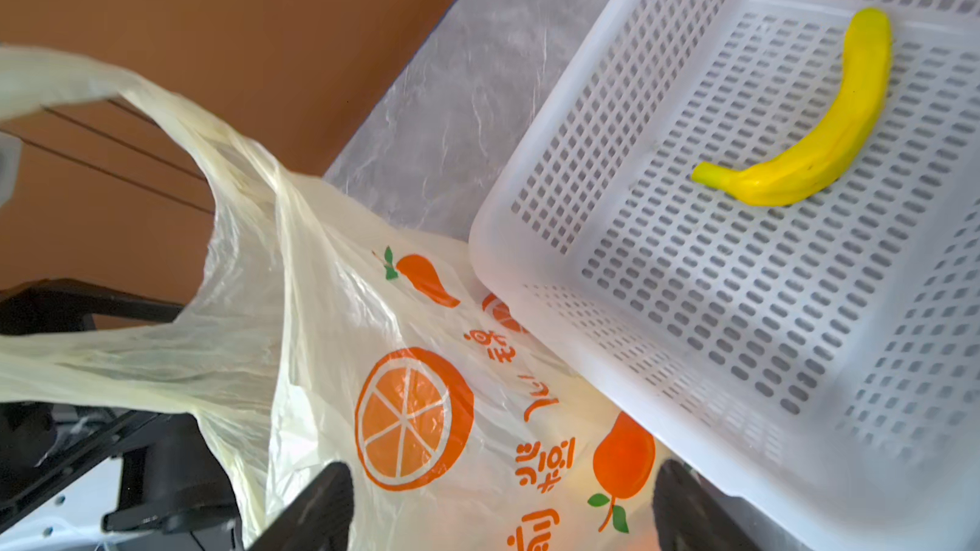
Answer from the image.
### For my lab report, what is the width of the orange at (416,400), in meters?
Approximately 0.050 meters

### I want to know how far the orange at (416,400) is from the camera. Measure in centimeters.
Approximately 17.5 centimeters

